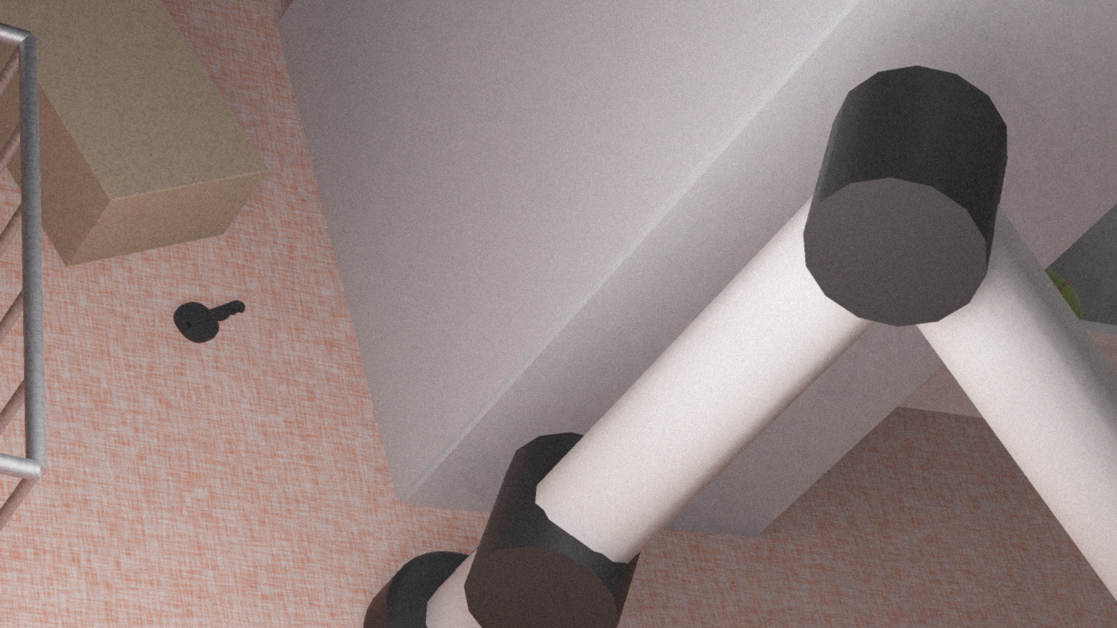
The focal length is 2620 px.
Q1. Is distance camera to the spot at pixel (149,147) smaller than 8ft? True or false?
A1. True

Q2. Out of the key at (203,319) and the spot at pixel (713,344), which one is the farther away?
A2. The key at (203,319)

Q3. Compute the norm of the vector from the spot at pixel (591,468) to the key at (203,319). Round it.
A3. 1ft

